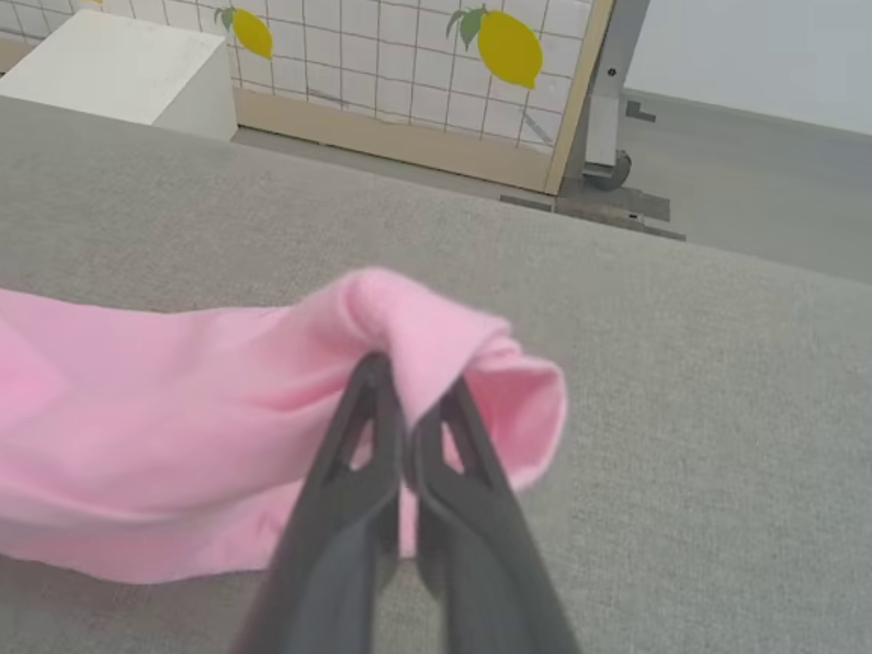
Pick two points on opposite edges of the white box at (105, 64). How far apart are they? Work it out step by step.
Real size ≈ 25.5 cm
Endpoints: (32, 50), (232, 90)
Apparent size = sqrt((232 - 32)^2 + (90 - 50)^2) = 204 px
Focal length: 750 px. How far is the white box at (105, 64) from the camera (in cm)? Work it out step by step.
Distance = focal length * real size / apparent size = 750 * 25.5 / 204 = 93.8 cm
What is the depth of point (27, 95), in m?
0.887
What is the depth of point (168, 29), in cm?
99.1
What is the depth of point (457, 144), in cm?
99.5
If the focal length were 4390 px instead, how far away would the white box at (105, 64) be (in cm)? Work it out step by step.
Distance = focal length * real size / apparent size = 4390 * 25.5 / 204 = 548.8 cm
